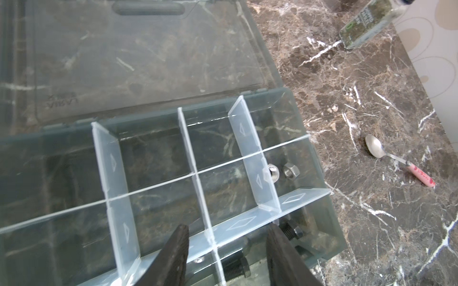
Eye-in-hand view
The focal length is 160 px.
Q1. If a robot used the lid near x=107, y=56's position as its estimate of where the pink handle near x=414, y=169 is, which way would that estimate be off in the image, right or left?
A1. left

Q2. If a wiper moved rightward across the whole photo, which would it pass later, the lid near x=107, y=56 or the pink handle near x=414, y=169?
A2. the pink handle

